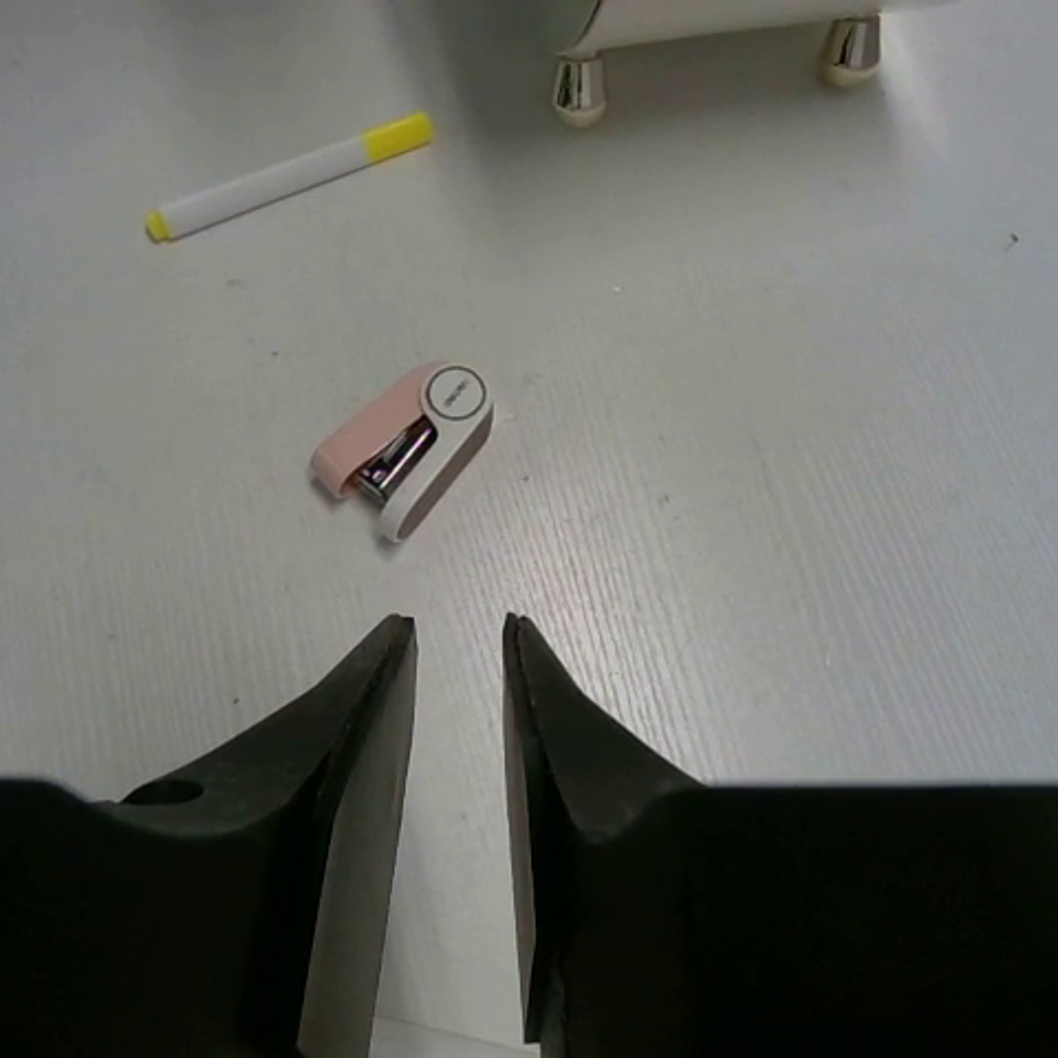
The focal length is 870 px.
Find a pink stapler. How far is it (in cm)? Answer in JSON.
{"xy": [417, 435], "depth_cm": 30.5}
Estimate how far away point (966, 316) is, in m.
0.361
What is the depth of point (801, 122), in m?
0.382
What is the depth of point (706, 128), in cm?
37.7
